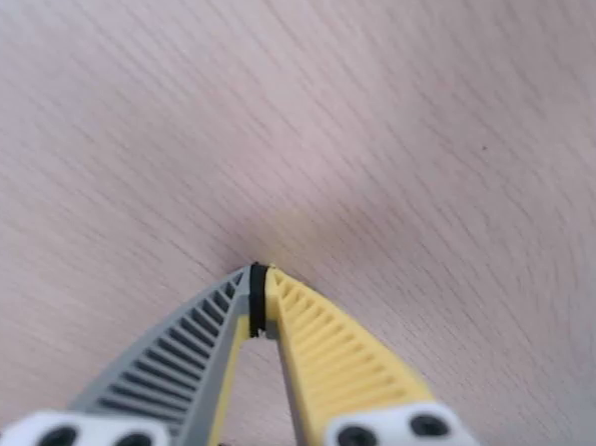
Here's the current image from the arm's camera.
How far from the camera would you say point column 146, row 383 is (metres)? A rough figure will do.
0.08 metres
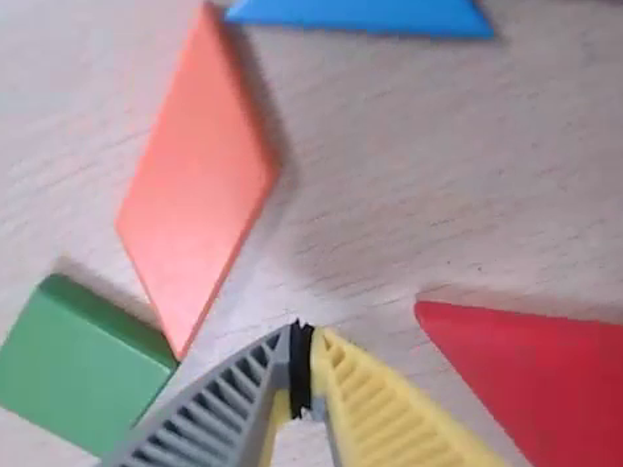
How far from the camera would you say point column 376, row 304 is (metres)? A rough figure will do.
0.13 metres
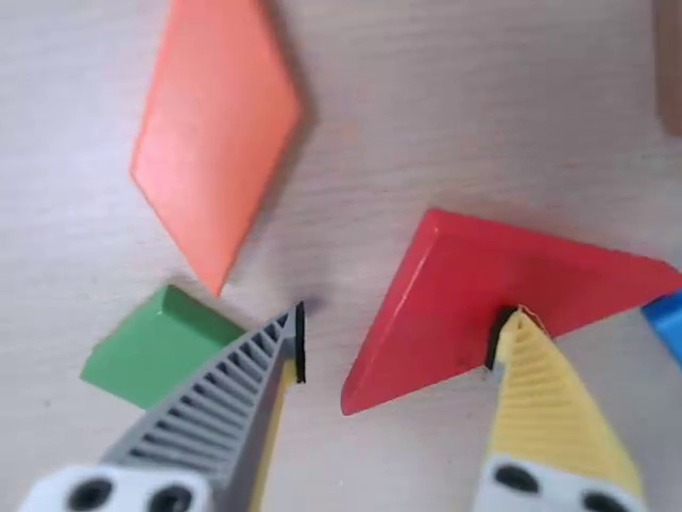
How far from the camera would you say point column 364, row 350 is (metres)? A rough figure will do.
0.13 metres
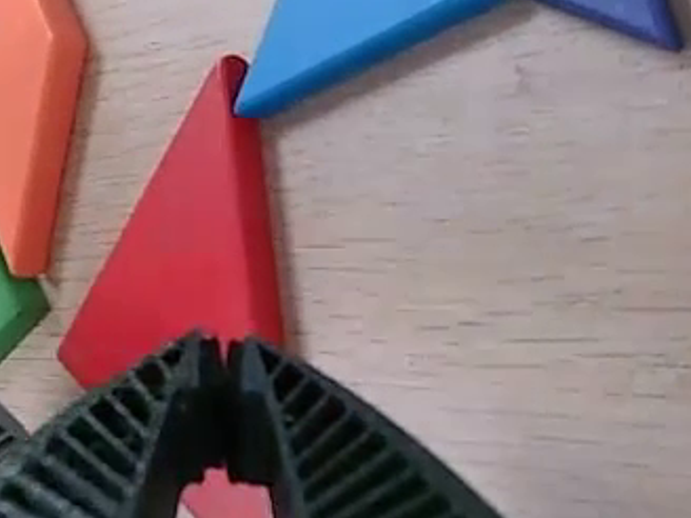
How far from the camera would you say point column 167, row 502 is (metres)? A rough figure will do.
0.11 metres
